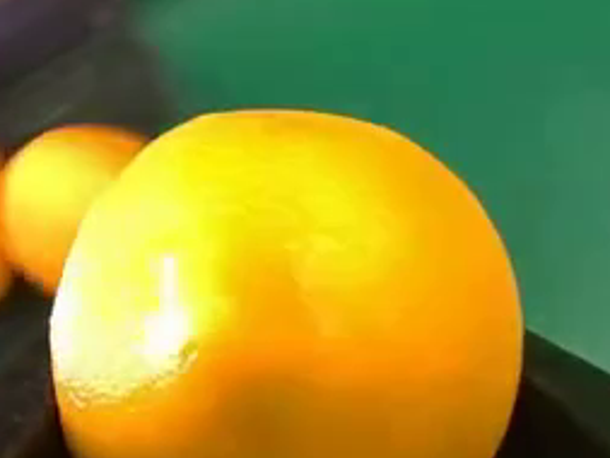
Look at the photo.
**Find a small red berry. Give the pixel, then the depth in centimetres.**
no small red berry in this image

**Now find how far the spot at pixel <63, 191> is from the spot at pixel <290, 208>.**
17.1 cm

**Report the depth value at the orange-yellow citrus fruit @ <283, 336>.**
6.8 cm

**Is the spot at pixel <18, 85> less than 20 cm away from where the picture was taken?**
no

